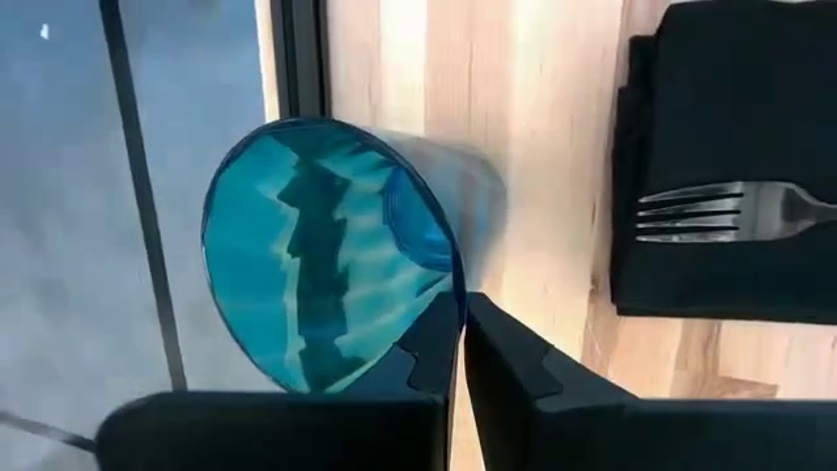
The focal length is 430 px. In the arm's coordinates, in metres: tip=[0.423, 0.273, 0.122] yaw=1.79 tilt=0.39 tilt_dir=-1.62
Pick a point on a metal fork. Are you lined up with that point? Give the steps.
Metal fork: pixel (746, 211)
Where the gripper would land: (528, 226)
Gap right in the picture ≈ 0.089 m
Gap up in the picture ≈ 0.013 m
Picture right, in the arm's axes = (cos(yaw), sin(yaw)) = (cos(1.79), sin(1.79)) = (-0.217, 0.976)
Picture up, in the arm's axes = (-sin(yaw), cos(yaw)) = (-0.976, -0.217)
Move = gap right × picture right + gap up × picture up = 0.089 × (-0.217, 0.976) + 0.013 × (-0.976, -0.217) = (-0.032, 0.084) m
Target = tip + move = (0.423, 0.273) + (-0.032, 0.084) = (0.391, 0.357) m
Length of the move = √((-0.032)² + 0.084²) = 0.090 m
Lined up (within 0.02 m)? 0.090 ≥ 0.02, so no
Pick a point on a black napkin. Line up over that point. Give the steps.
Black napkin: pixel (727, 111)
Where the gripper would land: (528, 226)
Gap right in the picture ≈ 0.076 m
Gap up in the picture ≈ 0.054 m
Picture right, in the arm's axes = (cos(yaw), sin(yaw)) = (cos(1.79), sin(1.79)) = (-0.217, 0.976)
Picture up, in the arm's axes = (-sin(yaw), cos(yaw)) = (-0.976, -0.217)
Move = gap right × picture right + gap up × picture up = 0.076 × (-0.217, 0.976) + 0.054 × (-0.976, -0.217) = (-0.069, 0.062) m
Target = tip + move = (0.423, 0.273) + (-0.069, 0.062) = (0.354, 0.335) m
Length of the move = √((-0.069)² + 0.062²) = 0.093 m
Lined up to begin with (within 0.02 m)? 0.093 ≥ 0.02, so no
